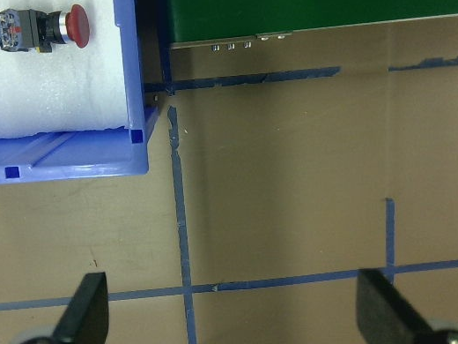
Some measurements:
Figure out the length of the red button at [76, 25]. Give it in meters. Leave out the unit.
0.036

